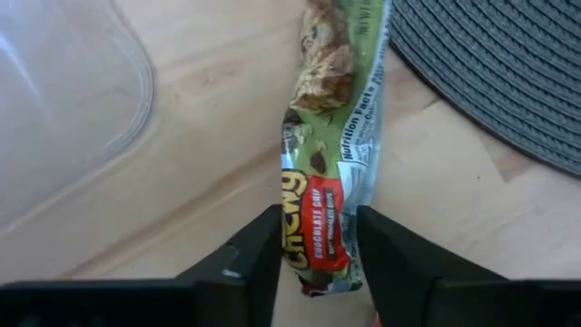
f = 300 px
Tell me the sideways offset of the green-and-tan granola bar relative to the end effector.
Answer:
Right: 0.3 cm.
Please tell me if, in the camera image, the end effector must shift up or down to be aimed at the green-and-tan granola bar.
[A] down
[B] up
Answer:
B
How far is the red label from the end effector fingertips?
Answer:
1.7 cm.
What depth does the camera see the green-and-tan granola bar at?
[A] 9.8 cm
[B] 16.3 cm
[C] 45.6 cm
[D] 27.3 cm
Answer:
A
